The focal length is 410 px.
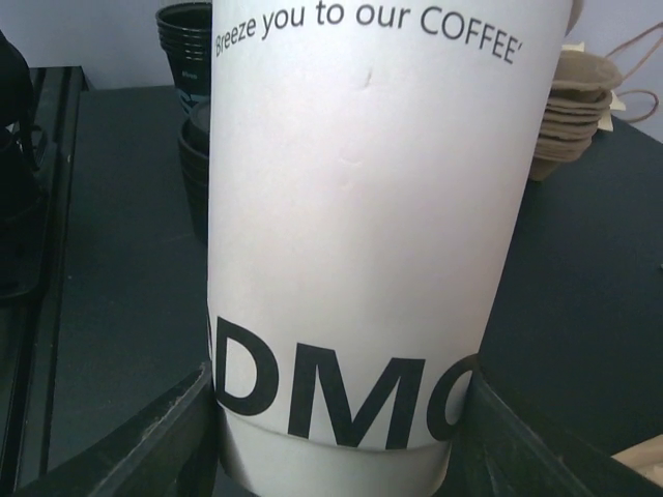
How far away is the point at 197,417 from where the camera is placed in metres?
0.068

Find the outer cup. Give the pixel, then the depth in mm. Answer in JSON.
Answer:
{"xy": [363, 207], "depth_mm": 66}

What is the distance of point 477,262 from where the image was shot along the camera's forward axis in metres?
0.075

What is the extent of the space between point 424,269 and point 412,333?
1.2cm

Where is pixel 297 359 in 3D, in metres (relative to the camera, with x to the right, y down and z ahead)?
(-0.005, 0.020, 0.073)

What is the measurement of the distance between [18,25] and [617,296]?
0.728 meters

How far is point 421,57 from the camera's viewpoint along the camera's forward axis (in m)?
0.061

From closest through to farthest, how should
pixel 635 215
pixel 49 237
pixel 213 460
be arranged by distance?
pixel 213 460 → pixel 49 237 → pixel 635 215

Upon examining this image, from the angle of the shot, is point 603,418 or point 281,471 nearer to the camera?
point 281,471

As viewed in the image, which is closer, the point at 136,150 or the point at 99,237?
the point at 99,237

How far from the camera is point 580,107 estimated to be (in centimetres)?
35.7

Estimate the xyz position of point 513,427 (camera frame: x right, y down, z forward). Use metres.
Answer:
(0.030, 0.029, 0.065)

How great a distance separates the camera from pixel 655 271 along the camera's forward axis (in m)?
0.353

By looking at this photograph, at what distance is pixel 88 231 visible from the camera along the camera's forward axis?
330mm

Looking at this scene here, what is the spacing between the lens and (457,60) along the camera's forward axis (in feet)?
0.203

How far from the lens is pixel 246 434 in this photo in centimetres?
8.0

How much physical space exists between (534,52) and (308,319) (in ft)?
0.196

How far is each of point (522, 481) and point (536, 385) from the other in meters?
0.245
